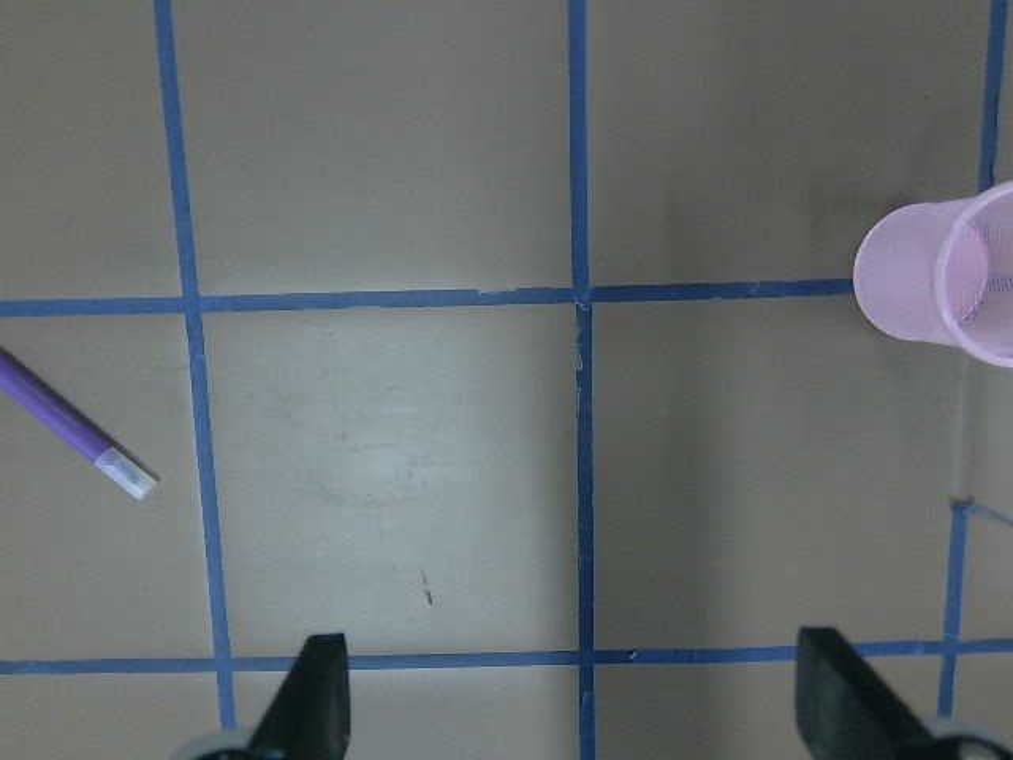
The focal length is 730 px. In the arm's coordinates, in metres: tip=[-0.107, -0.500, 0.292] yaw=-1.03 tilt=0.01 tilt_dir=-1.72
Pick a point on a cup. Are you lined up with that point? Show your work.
Cup: pixel (940, 268)
Spot straight below the gripper: (531, 417)
Offset right in the picture: about 0.192 m
Offset up in the picture: about 0.085 m
Picture right, in the arm's axes = (cos(yaw), sin(yaw)) = (cos(-1.03), sin(-1.03)) = (0.515, -0.857)
Picture up, in the arm's axes = (-sin(yaw), cos(yaw)) = (0.857, 0.515)
Move = offset right * picture right + offset up * picture up = 0.192 * (0.515, -0.857) + 0.085 * (0.857, 0.515) = (0.172, -0.121) m
Target = tip + move = (-0.107, -0.500) + (0.172, -0.121) = (0.065, -0.621) m
Distance to move = sqrt(0.172^2 + (-0.121)^2) = 0.210 m
Lined up (within 0.02 m)? 0.210 >= 0.02, so no
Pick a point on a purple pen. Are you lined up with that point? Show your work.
Purple pen: pixel (72, 425)
Spot straight below the gripper: (531, 417)
Offset right in the picture: about -0.286 m
Offset up in the picture: about 0.001 m
Picture right, in the arm's axes = (cos(yaw), sin(yaw)) = (cos(-1.03), sin(-1.03)) = (0.515, -0.857)
Picture up, in the arm's axes = (-sin(yaw), cos(yaw)) = (0.857, 0.515)
Move = offset right * picture right + offset up * picture up = -0.286 * (0.515, -0.857) + 0.001 * (0.857, 0.515) = (-0.146, 0.246) m
Target = tip + move = (-0.107, -0.500) + (-0.146, 0.246) = (-0.253, -0.254) m
Distance to move = sqrt((-0.146)^2 + 0.246^2) = 0.286 m
Lined up (within 0.02 m)? 0.286 >= 0.02, so no
